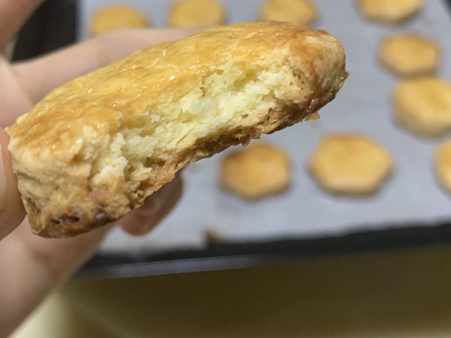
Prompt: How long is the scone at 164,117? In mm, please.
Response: 46 mm

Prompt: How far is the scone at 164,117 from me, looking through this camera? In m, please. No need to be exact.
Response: 0.11 m

